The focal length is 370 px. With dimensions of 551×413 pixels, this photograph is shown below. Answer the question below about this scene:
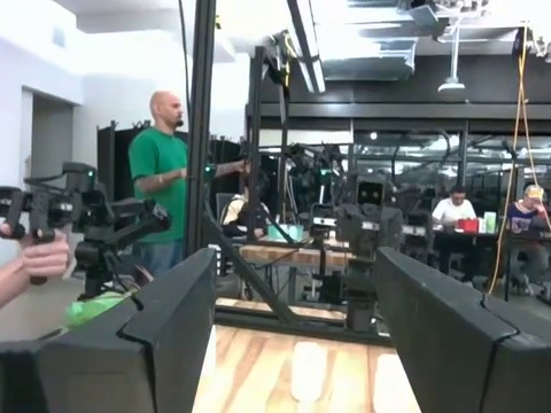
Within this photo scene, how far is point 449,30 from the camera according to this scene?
400.2 centimetres

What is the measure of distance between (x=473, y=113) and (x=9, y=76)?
204.69 inches

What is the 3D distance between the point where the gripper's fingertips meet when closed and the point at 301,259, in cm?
178.4

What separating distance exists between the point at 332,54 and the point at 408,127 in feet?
4.46

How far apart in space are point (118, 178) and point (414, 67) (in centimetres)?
381.1

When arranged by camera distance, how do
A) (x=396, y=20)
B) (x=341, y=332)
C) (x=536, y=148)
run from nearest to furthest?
(x=341, y=332)
(x=396, y=20)
(x=536, y=148)

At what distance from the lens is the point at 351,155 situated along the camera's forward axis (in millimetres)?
4798

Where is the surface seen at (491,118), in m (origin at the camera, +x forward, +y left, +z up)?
(4.548, -2.642, 1.073)

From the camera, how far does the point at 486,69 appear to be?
4571mm

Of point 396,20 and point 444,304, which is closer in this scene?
point 444,304

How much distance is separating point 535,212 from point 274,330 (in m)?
4.30

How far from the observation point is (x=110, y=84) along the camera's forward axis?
4538 mm

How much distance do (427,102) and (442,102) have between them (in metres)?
0.18

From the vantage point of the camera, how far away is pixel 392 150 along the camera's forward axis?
15.492ft

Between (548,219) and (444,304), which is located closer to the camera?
(444,304)

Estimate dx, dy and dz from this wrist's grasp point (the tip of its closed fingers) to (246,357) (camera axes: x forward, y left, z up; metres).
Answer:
(0.554, 0.061, -0.251)

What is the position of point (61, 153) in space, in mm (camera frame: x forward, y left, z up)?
(4542, 2655, 662)

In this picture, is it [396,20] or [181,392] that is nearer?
[181,392]

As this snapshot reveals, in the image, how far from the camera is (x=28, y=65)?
3850 mm

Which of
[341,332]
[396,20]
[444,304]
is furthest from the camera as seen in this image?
[396,20]

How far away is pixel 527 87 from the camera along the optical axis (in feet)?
14.75

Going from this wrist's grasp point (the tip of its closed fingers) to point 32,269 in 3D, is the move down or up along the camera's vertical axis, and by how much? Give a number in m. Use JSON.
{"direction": "down", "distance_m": 0.089}

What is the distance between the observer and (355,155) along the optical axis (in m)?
4.80

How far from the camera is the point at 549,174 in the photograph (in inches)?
173.69

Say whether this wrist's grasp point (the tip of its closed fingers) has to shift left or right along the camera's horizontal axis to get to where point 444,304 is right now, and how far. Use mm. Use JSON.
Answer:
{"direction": "right", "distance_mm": 24}

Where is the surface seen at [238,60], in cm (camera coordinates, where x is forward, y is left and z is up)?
(449.0, 45.3, 177.6)

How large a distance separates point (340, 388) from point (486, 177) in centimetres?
470.0
